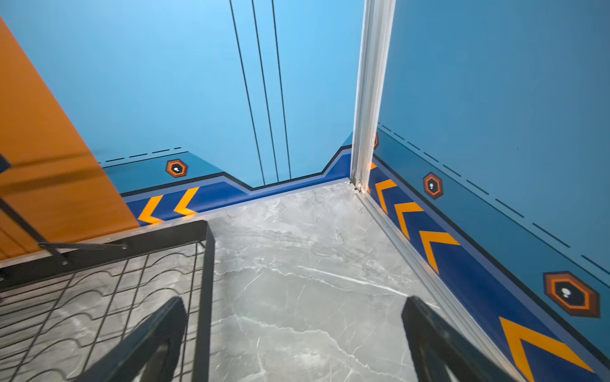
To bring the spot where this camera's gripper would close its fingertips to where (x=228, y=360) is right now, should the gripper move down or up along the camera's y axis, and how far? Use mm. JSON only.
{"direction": "down", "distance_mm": 177}

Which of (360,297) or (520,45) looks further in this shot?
(360,297)

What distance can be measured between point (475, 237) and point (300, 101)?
398 millimetres

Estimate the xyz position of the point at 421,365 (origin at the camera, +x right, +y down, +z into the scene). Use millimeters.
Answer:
(49, 67, 84)

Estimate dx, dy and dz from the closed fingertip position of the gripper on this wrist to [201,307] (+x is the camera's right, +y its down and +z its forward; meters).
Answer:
(-0.129, 0.106, 0.198)

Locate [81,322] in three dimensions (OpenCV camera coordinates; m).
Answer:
(-0.345, 0.206, 0.341)

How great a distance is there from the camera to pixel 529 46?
227 millimetres

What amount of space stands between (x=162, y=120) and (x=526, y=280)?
2.063ft

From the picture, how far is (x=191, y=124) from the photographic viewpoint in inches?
17.74

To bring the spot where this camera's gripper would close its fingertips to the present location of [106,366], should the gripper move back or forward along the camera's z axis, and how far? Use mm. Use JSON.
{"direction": "back", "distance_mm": 36}

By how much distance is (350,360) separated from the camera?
11.29 inches

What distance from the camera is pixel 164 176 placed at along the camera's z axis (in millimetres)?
492

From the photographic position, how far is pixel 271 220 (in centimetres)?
49.6

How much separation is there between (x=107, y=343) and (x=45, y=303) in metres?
0.16

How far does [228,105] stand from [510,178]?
47.3 cm

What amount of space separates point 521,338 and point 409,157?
294 mm

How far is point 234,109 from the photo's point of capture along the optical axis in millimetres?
457

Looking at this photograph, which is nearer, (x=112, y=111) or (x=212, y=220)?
(x=112, y=111)

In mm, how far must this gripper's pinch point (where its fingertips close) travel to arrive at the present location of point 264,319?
286

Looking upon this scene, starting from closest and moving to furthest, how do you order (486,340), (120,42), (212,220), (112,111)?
1. (486,340)
2. (120,42)
3. (112,111)
4. (212,220)

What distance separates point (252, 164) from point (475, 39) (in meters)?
0.45

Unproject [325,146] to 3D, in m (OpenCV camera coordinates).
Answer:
(0.072, -0.094, 0.566)

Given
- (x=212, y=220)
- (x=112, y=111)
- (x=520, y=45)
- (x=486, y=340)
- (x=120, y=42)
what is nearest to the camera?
(x=520, y=45)

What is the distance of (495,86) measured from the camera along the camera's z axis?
26.5cm

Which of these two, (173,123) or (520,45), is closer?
(520,45)

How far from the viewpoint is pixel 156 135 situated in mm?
444

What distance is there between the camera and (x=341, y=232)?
452mm
